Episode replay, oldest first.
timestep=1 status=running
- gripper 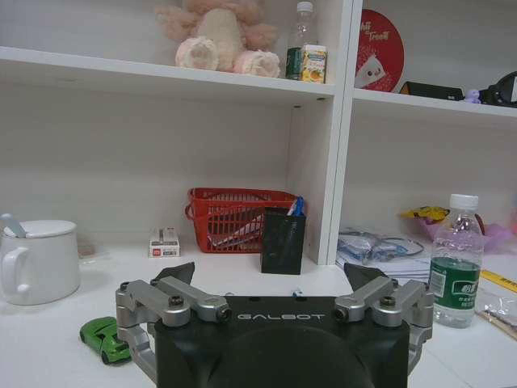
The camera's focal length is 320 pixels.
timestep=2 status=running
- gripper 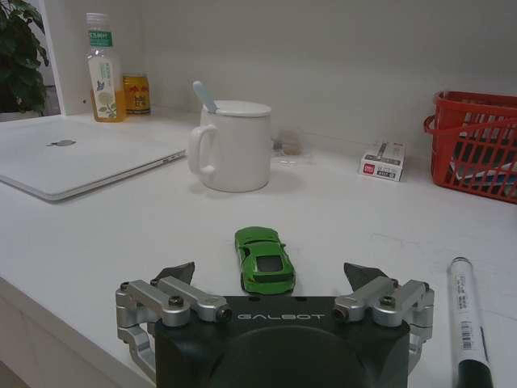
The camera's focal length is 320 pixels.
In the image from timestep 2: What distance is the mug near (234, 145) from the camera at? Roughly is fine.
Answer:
14 inches
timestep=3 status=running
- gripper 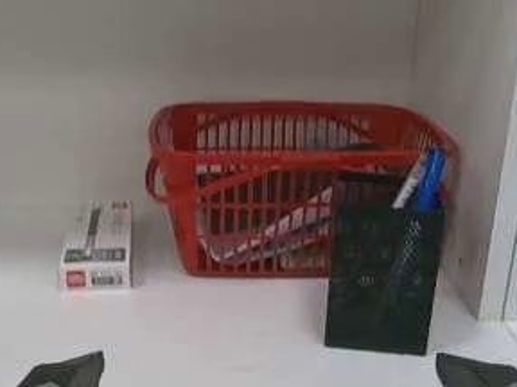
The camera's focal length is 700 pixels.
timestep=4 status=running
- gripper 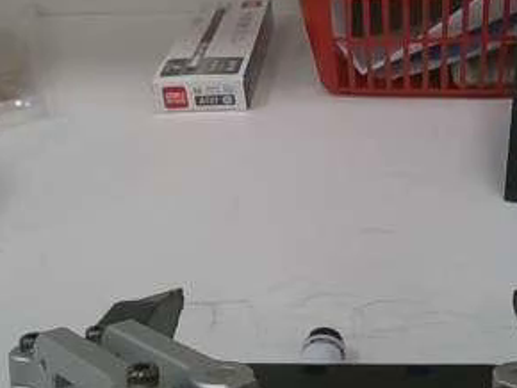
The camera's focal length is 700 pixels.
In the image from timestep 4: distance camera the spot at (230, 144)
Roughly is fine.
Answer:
16 inches
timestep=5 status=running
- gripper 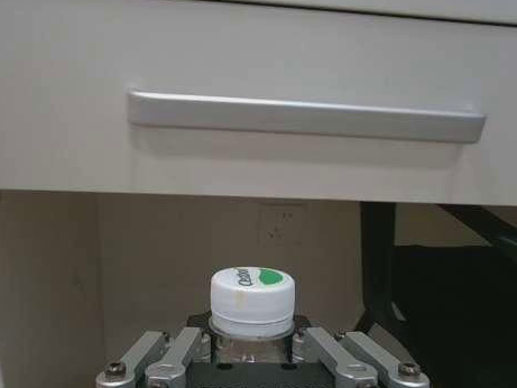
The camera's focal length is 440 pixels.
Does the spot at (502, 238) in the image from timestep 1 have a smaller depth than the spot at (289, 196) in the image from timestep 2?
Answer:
no
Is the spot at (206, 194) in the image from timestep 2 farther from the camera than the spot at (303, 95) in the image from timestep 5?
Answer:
yes
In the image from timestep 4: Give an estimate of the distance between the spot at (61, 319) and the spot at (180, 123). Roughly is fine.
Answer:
6 inches
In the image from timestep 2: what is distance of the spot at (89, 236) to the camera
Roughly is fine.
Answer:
11 inches
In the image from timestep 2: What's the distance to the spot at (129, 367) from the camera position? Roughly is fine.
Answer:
7 inches
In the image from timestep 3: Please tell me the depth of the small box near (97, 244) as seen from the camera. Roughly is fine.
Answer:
23 inches
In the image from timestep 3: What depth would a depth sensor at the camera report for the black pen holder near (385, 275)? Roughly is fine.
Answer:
19 inches
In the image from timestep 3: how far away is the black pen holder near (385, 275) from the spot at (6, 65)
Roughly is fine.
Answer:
17 inches
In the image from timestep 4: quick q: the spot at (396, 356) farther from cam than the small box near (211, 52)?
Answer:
no
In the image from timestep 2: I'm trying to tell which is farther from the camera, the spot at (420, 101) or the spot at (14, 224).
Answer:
the spot at (420, 101)
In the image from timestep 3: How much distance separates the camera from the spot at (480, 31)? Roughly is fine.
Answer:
21 inches
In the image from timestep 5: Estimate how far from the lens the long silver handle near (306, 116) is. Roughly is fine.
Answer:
11 inches
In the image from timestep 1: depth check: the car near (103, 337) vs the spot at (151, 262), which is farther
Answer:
the spot at (151, 262)
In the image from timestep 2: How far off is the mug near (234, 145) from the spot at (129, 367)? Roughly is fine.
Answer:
10 inches
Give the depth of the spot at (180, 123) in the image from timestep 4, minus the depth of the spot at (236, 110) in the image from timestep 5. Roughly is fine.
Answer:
6 inches
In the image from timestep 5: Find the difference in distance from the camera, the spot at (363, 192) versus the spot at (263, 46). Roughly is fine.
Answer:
2 inches
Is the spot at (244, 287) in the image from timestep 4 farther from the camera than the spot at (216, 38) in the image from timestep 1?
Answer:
no
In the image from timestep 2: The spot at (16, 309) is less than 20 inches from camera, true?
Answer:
yes
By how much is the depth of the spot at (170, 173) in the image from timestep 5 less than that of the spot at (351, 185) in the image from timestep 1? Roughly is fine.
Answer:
24 inches
